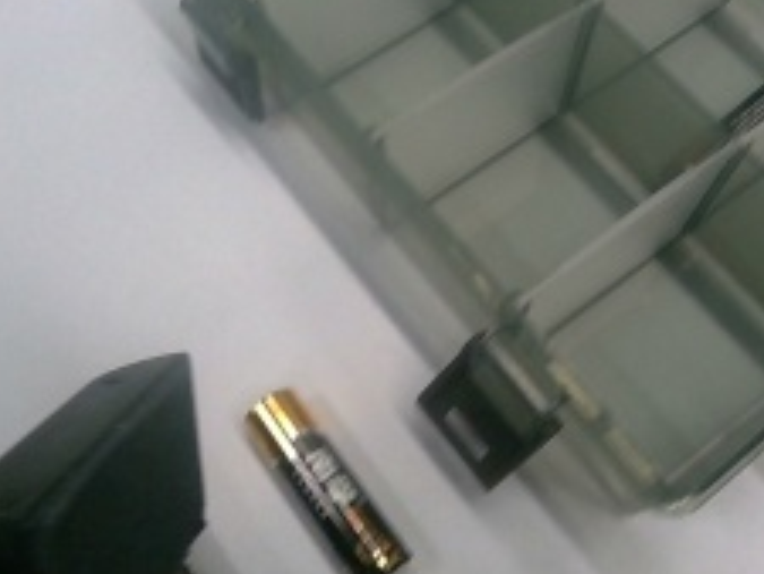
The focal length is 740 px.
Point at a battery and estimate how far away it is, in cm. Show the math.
Location: (297, 453)
Opposite edges: (304, 503), (348, 471)
Span in pixels = √((348 − 304)² + (503 − 471)²) = 54 px
Actual span ≈ 1.3 cm
Depth = focal length × actual span / span in pixels = 740 × 1.3 / 54 = 17.8 cm
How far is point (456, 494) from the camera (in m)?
0.175
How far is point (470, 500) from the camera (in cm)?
17.5
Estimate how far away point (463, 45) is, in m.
0.214
